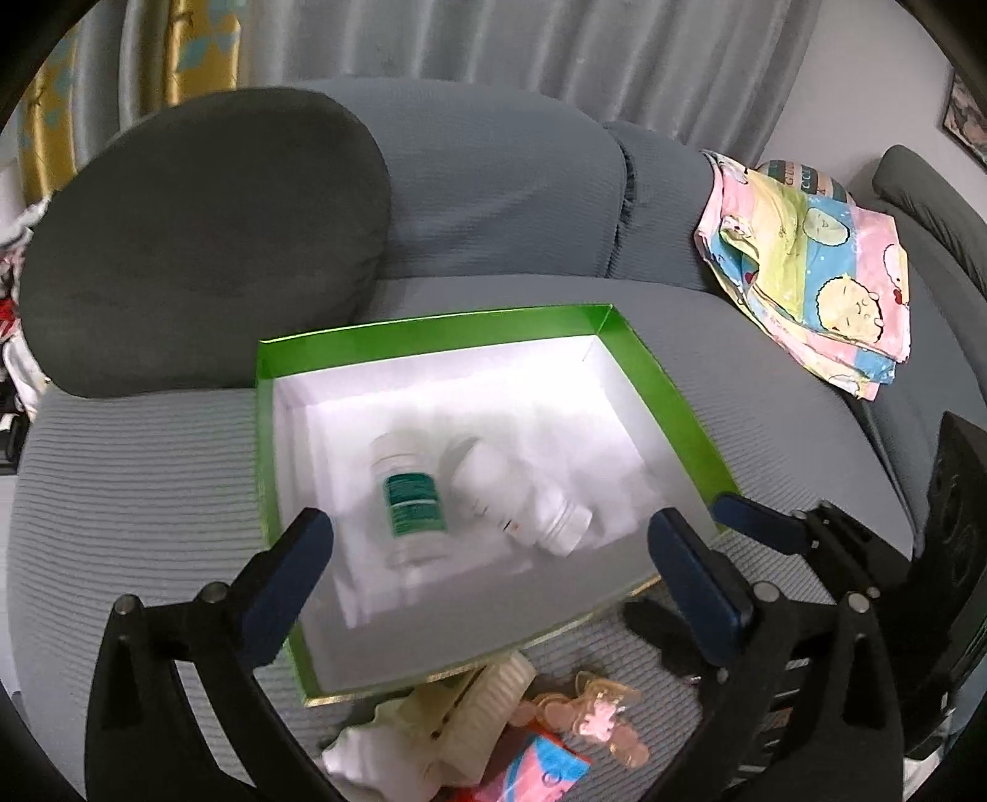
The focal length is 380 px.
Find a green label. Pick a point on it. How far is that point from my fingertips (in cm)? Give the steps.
Where the fingertips would meet: at (495, 502), depth ≈ 13.1 cm
Green label: at (409, 494), depth ≈ 19.3 cm
Ahead = object depth - fingertip depth = 19.3 - 13.1 = 6.2 cm
Right of the fingertips ≈ -4.6 cm
Down from the fingertips ≈ 1.4 cm
Straight-line distance = √(ahead² + right² + down²) = √(6.2² + (-4.6)² + 1.4²) = 7.8 cm
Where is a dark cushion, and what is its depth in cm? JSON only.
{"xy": [231, 224], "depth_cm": 19.3}
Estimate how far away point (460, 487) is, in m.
0.207
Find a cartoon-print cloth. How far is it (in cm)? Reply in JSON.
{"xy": [800, 252], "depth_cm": 52.7}
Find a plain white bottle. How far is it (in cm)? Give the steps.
Position in the image: (501, 488)
Edges: (460, 462), (580, 539)
Span in the image = √((580 - 460)² + (539 - 462)²) = 143 px
Physical span ≈ 8.1 cm
Distance from the camera = focal length × physical span / span in the image = 380 × 8.1 / 143 = 21.5 cm
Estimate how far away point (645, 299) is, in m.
0.459
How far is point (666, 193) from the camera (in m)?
0.434
